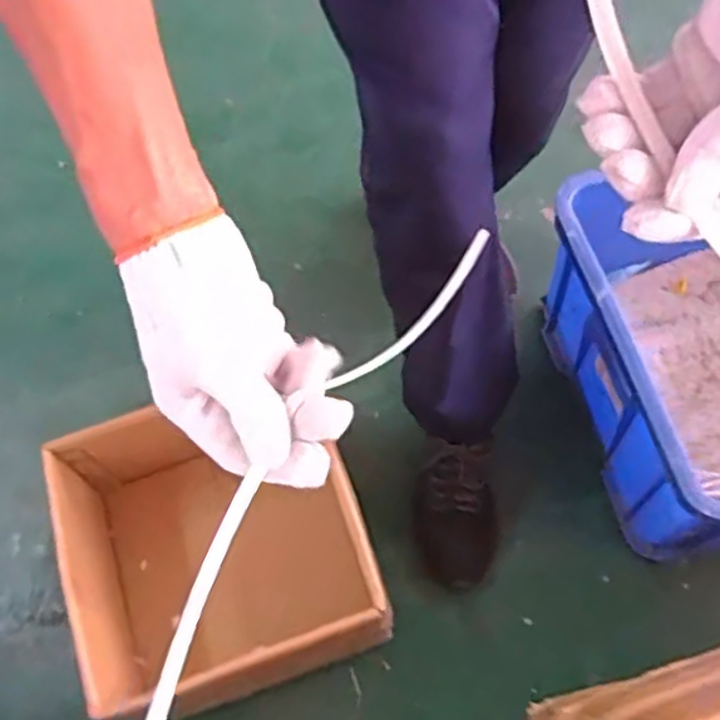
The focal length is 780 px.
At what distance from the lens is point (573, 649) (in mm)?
891

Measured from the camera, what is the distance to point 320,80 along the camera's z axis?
52.11 inches

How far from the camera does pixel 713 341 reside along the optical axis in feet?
3.394

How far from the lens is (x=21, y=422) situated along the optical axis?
1131mm

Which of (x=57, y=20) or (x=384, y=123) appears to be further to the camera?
(x=384, y=123)

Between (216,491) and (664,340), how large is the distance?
634mm

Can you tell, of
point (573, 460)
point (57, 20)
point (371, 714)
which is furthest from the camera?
point (573, 460)

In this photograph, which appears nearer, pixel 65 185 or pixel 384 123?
pixel 384 123

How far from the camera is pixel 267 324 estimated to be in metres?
0.456

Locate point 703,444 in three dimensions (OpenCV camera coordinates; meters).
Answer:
(0.442, 0.112, 0.980)

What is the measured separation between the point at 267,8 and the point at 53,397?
0.754 m

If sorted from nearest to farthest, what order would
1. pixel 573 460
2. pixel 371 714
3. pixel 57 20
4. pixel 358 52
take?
1. pixel 57 20
2. pixel 358 52
3. pixel 371 714
4. pixel 573 460

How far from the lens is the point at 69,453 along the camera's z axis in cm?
89.0

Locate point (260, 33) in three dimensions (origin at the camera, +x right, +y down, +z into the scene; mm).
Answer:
(-166, -543, 1372)

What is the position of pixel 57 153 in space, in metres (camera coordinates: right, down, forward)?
(-0.505, -0.338, 1.353)

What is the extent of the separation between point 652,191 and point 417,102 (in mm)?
237

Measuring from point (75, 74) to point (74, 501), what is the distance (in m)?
0.579

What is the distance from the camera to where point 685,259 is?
1091 millimetres

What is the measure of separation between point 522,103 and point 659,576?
1.942ft

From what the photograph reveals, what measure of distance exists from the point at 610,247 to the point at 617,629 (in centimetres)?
50.5

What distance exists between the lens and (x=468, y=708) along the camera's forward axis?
2.874 ft

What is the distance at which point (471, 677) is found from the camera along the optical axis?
894 millimetres
